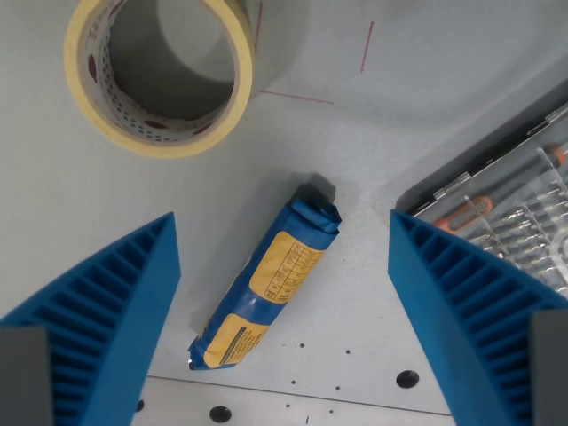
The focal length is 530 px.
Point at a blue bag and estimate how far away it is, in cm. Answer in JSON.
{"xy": [268, 280], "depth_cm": 35.0}
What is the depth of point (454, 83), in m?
0.324
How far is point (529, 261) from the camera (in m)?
0.358
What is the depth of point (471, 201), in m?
0.345
